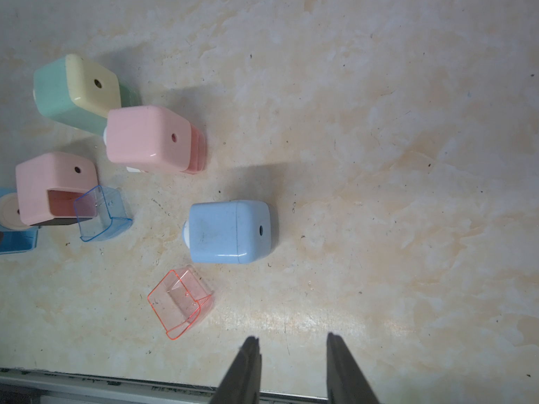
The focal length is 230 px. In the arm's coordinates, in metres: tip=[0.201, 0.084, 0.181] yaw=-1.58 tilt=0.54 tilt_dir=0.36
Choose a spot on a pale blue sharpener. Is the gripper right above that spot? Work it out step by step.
Pale blue sharpener: at (226, 228)
Spot straight below the gripper: (329, 262)
Offset right in the image ≈ -0.083 m
Offset up in the image ≈ 0.038 m
Image right, in the arm's axes = (cos(yaw), sin(yaw)) = (cos(-1.58), sin(-1.58)) = (-0.009, -1.000)
Image up, in the arm's axes = (-sin(yaw), cos(yaw)) = (1.000, -0.009)
Move = offset right × image right + offset up × image up = -0.083 × (-0.009, -1.000) + 0.038 × (1.000, -0.009) = (0.039, 0.083) m
Goal = tip + move = (0.201, 0.084) + (0.039, 0.083) = (0.240, 0.167) m
Distance to move = √(0.039² + 0.083²) = 0.092 m
Lined up (within 0.02 m)? 0.092 ≥ 0.02, so no
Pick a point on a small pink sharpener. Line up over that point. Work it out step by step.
Small pink sharpener: at (151, 139)
Spot straight below the gripper: (329, 262)
Offset right in the image ≈ -0.162 m
Offset up in the image ≈ 0.117 m
Image right, in the arm's axes = (cos(yaw), sin(yaw)) = (cos(-1.58), sin(-1.58)) = (-0.009, -1.000)
Image up, in the arm's axes = (-sin(yaw), cos(yaw)) = (1.000, -0.009)
Move = offset right × image right + offset up × image up = -0.162 × (-0.009, -1.000) + 0.117 × (1.000, -0.009) = (0.118, 0.161) m
Goal = tip + move = (0.201, 0.084) + (0.118, 0.161) = (0.319, 0.245) m
Distance to move = √(0.118² + 0.161²) = 0.200 m
Lined up to begin with (within 0.02 m)? 0.200 ≥ 0.02, so no
